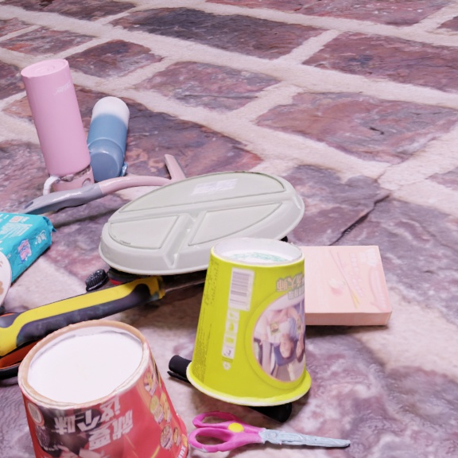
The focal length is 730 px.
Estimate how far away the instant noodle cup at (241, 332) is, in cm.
64.0
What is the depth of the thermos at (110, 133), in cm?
116.1
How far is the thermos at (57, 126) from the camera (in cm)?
101.6
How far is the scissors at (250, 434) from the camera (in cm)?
61.2
